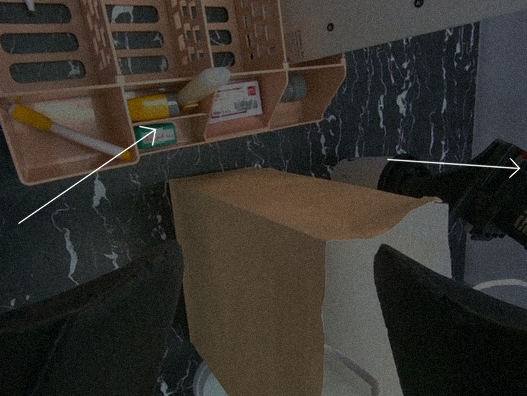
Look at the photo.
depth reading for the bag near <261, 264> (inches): 9.6
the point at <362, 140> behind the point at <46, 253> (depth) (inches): 7.9
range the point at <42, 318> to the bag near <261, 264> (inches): 7.2
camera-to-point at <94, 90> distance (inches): 11.2
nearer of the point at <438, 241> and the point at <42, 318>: point at <42, 318>
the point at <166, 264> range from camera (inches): 4.9
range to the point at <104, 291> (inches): 3.6
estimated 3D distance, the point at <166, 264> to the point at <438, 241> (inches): 7.7
